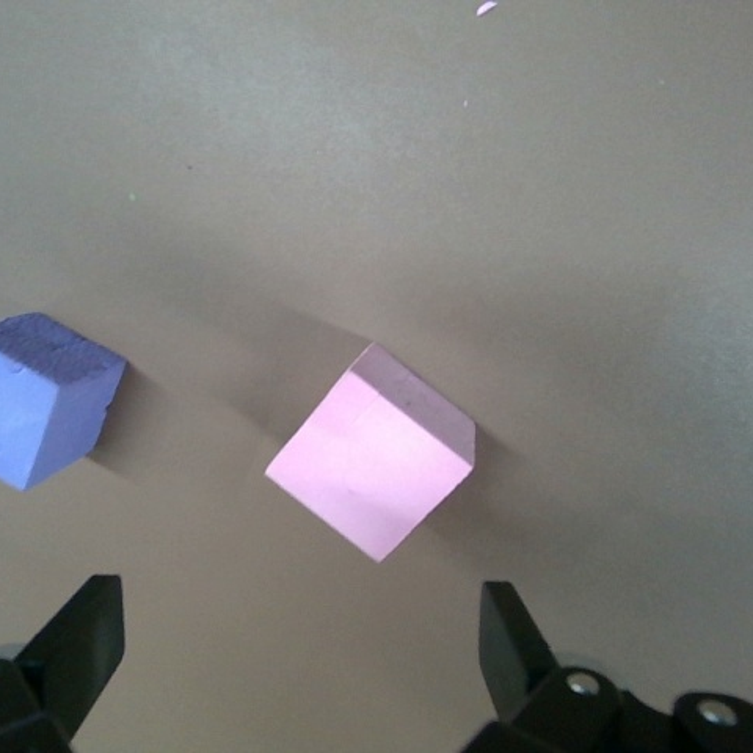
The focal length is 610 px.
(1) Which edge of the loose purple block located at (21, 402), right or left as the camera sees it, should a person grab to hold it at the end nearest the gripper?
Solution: Right.
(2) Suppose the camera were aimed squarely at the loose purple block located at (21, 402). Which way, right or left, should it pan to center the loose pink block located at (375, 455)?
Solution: Right.
